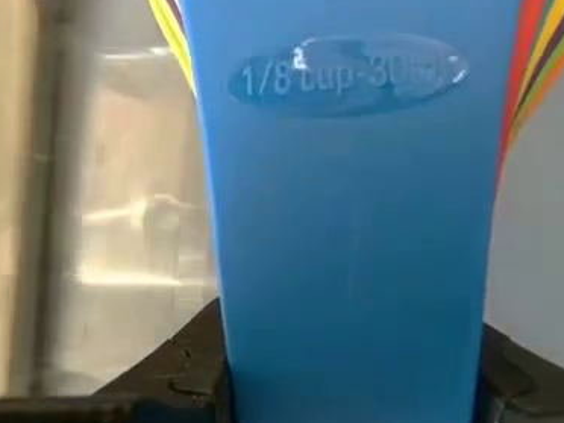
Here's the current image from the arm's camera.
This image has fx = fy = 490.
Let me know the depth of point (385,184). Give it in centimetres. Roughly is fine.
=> Roughly 6 centimetres
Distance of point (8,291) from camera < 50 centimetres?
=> Yes
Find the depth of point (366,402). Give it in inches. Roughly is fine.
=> Roughly 3 inches
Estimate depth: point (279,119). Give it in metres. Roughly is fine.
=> Roughly 0.06 metres
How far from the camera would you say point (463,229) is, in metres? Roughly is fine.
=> Roughly 0.06 metres
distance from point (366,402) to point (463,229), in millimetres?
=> Roughly 29 millimetres
